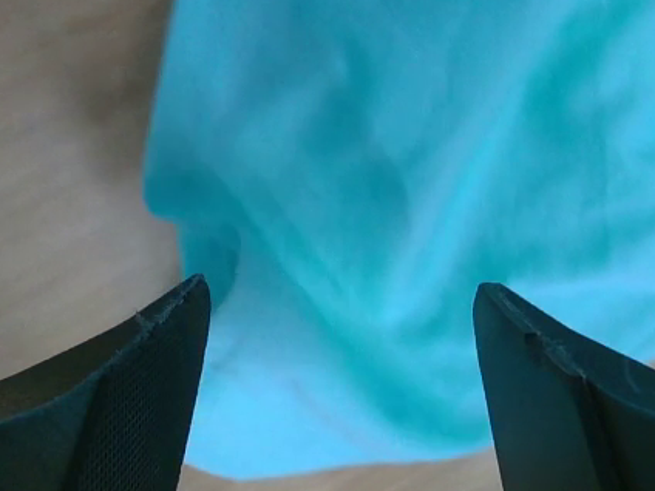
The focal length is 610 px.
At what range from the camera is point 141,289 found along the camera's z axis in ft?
0.649

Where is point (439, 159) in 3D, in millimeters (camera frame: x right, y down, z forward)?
(34, -26, 182)

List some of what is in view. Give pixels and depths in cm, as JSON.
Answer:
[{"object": "shirt", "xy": [513, 104], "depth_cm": 18.1}]

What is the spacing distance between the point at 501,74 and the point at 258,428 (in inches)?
6.03

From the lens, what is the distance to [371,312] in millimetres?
207

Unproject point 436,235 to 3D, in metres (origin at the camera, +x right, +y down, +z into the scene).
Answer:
(0.036, -0.003, 0.196)

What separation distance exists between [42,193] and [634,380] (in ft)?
0.518

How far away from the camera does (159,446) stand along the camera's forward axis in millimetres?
111

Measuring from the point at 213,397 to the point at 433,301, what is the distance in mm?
84

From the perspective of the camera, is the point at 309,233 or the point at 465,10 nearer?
the point at 465,10

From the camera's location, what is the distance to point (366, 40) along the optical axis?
16.4 cm

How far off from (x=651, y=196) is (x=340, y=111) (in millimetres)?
119

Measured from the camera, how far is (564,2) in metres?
0.167

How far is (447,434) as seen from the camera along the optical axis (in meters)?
0.252

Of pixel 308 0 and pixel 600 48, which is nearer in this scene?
pixel 308 0

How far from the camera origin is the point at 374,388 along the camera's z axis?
22.8cm

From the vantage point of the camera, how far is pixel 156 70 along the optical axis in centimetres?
16.6

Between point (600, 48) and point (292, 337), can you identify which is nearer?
point (600, 48)
